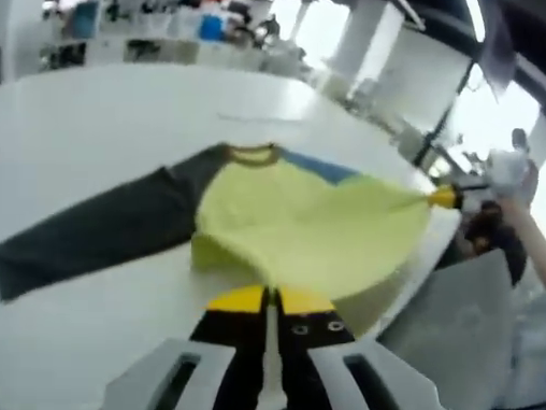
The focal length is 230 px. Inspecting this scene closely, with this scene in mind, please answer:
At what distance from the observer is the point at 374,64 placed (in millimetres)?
3674

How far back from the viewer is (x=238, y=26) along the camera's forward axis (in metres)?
3.429

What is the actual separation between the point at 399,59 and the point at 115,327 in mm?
5747

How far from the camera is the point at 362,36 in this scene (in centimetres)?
336.4

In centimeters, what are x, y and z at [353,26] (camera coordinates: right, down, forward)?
(168.5, -363.3, 344.5)

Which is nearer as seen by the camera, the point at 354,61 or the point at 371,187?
the point at 371,187

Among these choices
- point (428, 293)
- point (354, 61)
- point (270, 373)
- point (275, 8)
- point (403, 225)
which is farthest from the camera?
point (275, 8)

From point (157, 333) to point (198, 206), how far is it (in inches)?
7.37

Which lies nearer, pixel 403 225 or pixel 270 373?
pixel 270 373

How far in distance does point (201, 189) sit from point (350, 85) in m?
4.345

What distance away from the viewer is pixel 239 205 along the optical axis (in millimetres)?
348

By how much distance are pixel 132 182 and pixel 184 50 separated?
9.122 ft

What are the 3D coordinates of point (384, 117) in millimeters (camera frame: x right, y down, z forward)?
(2369, -1805, 4194)

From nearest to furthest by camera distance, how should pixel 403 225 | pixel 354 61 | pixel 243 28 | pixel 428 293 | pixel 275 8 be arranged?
pixel 403 225
pixel 428 293
pixel 243 28
pixel 354 61
pixel 275 8

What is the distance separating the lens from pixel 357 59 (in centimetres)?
364.0

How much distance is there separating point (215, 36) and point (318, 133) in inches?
85.24

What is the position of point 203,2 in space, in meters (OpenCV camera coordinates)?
(-1.705, -4.938, 3.796)

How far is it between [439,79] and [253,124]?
197.07 inches

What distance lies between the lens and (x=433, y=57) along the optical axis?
3183 millimetres

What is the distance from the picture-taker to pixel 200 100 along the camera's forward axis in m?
0.603

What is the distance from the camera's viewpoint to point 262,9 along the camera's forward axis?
4.302 m

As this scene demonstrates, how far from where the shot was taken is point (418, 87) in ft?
12.059

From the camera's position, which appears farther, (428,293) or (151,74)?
(151,74)
